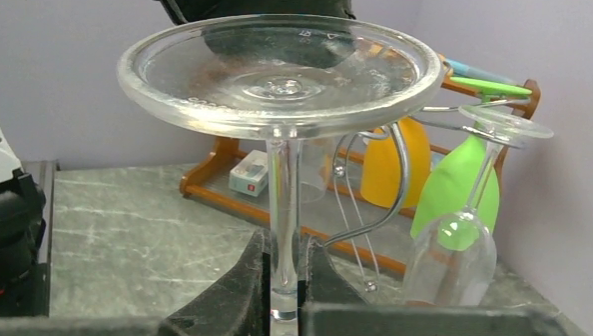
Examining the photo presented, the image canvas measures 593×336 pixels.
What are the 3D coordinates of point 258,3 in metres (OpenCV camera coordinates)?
(-0.014, -0.061, 0.165)

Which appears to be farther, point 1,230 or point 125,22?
point 125,22

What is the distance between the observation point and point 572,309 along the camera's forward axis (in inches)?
25.33

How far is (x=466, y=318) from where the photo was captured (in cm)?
3.3

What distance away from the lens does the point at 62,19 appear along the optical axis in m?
0.691

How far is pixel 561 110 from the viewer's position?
662 millimetres

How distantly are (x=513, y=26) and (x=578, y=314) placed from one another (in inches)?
18.91

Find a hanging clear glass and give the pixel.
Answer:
[449,258]

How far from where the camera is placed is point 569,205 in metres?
0.651

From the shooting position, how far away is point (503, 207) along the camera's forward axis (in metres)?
0.760

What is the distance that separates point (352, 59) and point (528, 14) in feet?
2.428

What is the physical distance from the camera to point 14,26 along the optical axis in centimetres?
67.3

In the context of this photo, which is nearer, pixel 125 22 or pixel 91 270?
pixel 91 270

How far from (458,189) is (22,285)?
1.695 feet

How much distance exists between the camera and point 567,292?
2.141ft

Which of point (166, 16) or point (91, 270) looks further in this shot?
point (166, 16)

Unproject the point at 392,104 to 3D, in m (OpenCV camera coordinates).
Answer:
(0.019, -0.012, 0.084)

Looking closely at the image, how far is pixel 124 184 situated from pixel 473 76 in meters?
0.604
